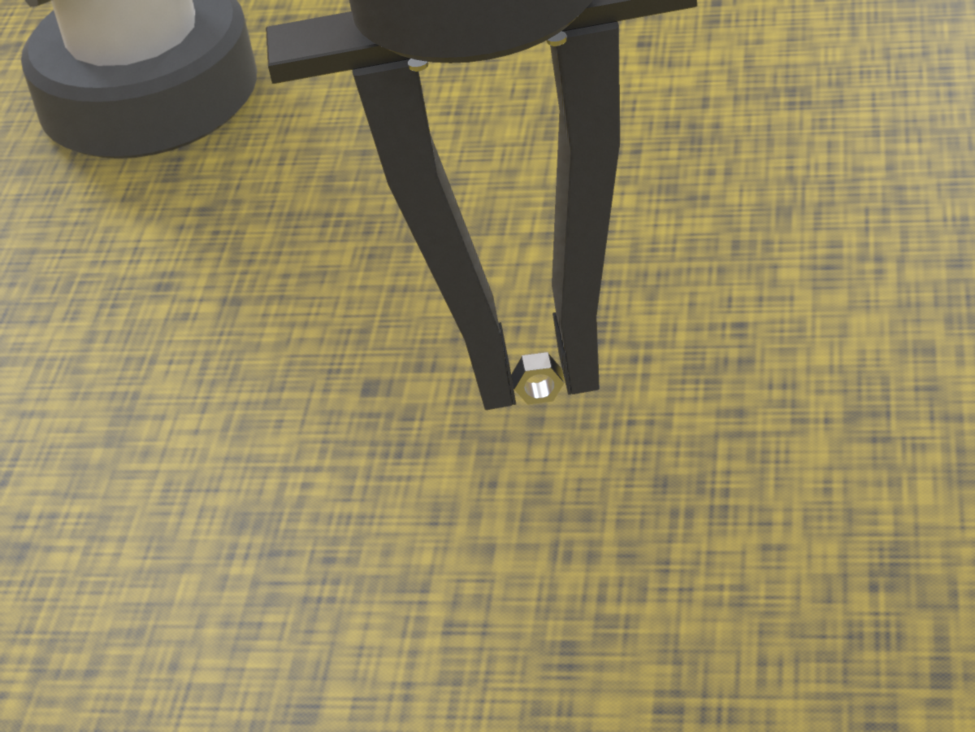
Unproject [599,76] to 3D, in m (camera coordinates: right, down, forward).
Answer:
(0.028, -0.073, 0.524)

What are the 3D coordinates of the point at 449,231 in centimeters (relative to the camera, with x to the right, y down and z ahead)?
(-1.0, -3.5, 54.9)

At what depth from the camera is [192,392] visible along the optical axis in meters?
0.745

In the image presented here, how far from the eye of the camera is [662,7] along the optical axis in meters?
0.517

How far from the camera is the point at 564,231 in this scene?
1.829 ft

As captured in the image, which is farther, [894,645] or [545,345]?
[545,345]

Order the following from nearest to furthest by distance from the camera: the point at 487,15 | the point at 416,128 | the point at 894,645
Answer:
the point at 487,15
the point at 416,128
the point at 894,645

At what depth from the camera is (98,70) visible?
2.794ft

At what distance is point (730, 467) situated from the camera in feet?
2.233

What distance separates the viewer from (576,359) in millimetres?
581

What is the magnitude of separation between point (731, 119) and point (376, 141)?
1.071ft

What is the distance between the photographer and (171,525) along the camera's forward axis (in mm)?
694

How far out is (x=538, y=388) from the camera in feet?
1.967

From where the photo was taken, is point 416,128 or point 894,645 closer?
point 416,128

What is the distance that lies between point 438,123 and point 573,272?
0.303 meters

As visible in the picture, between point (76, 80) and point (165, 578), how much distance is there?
0.260 metres

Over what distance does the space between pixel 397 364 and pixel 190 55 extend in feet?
0.620
